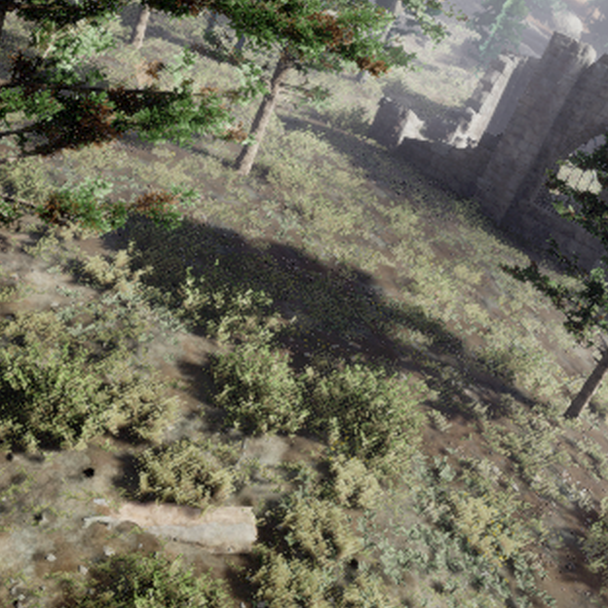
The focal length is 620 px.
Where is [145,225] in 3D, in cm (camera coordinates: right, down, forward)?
(-307, -156, 1246)

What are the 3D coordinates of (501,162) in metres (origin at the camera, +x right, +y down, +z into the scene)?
(6.76, -4.79, 20.73)

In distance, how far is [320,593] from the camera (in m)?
6.69

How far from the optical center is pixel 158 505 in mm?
7026

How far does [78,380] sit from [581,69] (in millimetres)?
18324

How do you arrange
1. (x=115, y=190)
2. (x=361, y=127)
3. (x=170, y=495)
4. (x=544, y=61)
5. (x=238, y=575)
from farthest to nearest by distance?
(x=361, y=127) → (x=544, y=61) → (x=115, y=190) → (x=170, y=495) → (x=238, y=575)

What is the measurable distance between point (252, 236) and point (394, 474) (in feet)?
21.6

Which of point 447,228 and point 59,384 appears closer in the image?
point 59,384

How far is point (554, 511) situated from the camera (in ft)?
31.6

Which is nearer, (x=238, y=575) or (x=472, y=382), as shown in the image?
(x=238, y=575)

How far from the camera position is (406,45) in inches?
1929

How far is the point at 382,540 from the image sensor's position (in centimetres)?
774

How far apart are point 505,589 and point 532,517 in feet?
5.48

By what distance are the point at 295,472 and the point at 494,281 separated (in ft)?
33.5

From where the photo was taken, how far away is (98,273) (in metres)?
10.1

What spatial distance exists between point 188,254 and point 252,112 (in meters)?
11.0

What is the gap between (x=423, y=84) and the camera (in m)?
39.7

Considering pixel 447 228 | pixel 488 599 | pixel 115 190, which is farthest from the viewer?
pixel 447 228

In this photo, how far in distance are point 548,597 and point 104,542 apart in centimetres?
577

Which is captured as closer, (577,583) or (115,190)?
(577,583)

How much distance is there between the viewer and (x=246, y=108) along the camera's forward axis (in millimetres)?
21210

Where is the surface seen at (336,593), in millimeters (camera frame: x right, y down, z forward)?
(382, 3226, 6968)

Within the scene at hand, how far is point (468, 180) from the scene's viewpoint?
21739 mm
